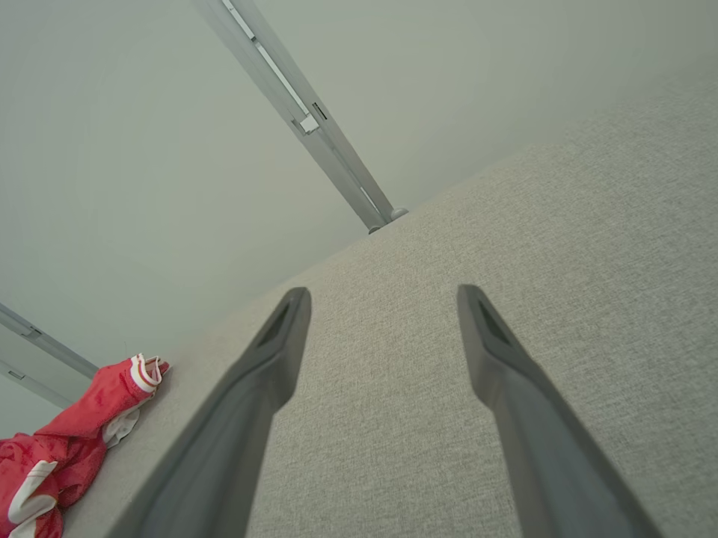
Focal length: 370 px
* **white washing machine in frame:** No.
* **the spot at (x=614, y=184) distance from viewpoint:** 263 mm.
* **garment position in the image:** (x=57, y=456)
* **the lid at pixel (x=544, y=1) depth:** Not visible.
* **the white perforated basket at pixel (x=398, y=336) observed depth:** No white perforated basket in view.
